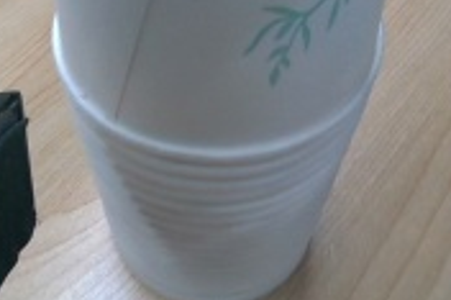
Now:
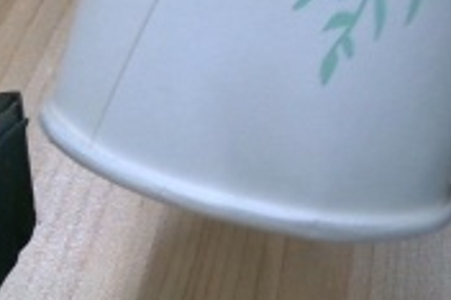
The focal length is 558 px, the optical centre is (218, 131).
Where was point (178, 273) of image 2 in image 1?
out of view
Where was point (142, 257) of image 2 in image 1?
out of view
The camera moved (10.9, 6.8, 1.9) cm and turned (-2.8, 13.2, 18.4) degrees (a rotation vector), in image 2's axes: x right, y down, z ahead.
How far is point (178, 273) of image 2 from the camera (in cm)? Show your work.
In image 1: out of view, so can't triangulate
Estimated depth ≈ 14.1 cm
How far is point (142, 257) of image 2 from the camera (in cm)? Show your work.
In image 1: out of view, so can't triangulate
Estimated depth ≈ 14.3 cm
